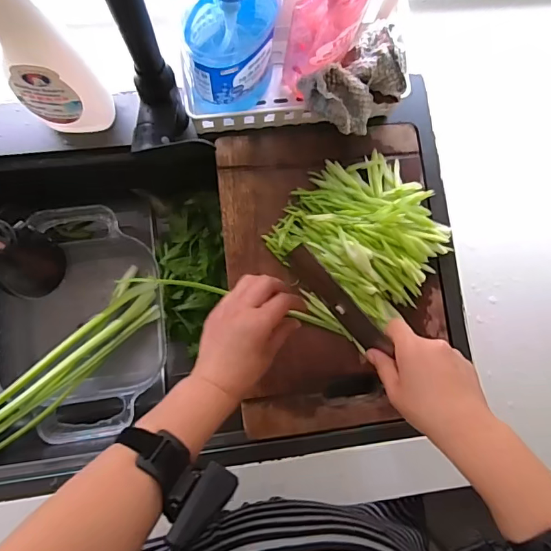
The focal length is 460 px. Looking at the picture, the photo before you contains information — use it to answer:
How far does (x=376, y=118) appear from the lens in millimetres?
598

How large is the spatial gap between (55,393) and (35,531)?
348 mm

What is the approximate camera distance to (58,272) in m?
0.341

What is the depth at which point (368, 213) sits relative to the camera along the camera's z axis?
55.6 cm

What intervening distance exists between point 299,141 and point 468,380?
0.343 metres

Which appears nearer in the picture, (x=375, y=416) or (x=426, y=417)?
(x=426, y=417)

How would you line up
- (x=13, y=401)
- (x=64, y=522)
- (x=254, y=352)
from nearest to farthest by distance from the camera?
(x=64, y=522)
(x=254, y=352)
(x=13, y=401)

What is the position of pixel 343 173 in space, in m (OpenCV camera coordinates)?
(0.085, -0.127, 0.564)

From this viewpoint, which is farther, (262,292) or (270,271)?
(270,271)

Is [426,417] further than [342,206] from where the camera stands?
No

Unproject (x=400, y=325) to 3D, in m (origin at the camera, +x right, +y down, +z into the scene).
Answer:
(0.125, 0.049, 0.462)

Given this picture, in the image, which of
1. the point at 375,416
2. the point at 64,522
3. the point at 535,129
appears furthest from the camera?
the point at 535,129

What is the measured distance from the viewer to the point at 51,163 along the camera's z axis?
57.8 cm

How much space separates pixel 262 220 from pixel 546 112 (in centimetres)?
56.9

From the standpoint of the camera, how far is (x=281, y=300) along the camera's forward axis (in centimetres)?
48.2

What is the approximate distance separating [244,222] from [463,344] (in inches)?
12.24

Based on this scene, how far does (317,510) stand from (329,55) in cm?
45.8

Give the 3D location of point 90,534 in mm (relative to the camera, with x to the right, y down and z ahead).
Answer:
(-126, 175, 329)

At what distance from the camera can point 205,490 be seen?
0.404 meters

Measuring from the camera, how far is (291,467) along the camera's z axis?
0.558 m

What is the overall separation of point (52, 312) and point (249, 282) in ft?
1.280

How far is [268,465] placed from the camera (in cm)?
55.3

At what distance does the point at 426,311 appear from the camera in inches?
22.62
